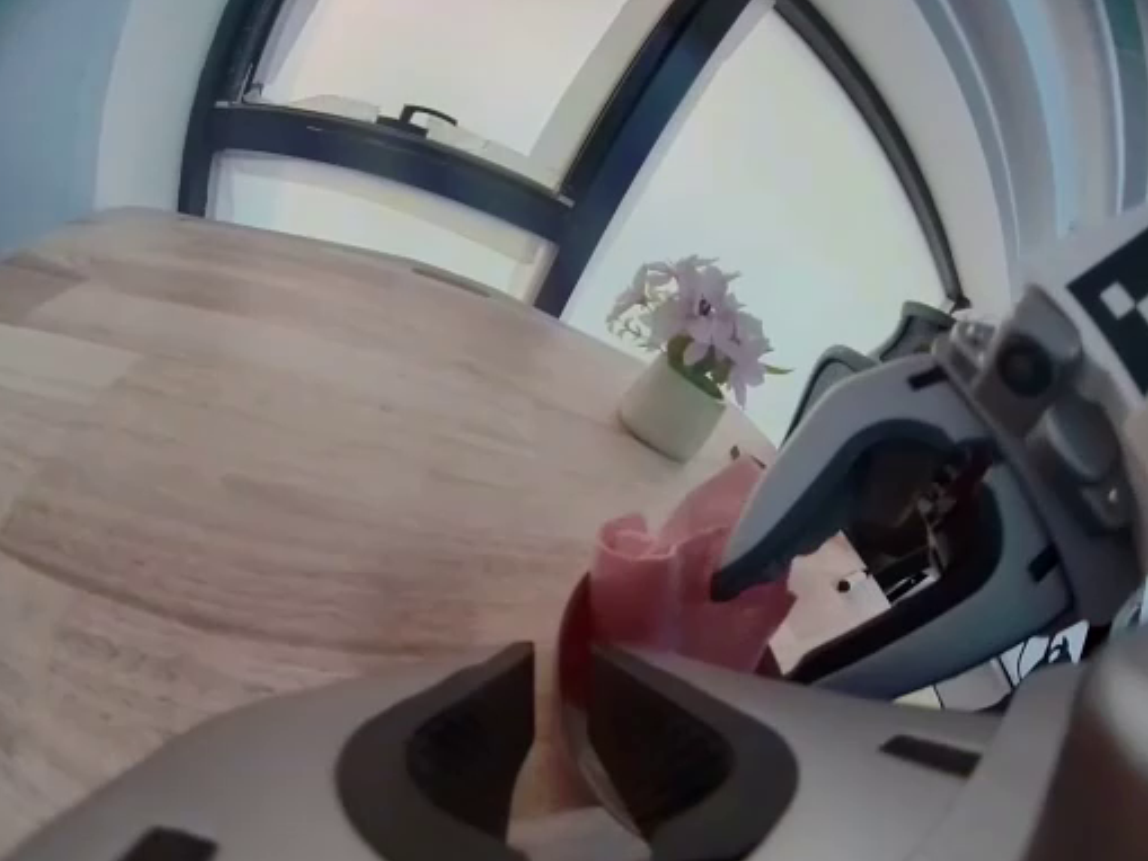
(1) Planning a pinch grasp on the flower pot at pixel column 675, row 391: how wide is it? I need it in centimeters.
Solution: 10.1cm
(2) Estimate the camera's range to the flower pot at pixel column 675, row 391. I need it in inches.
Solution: 12.7in
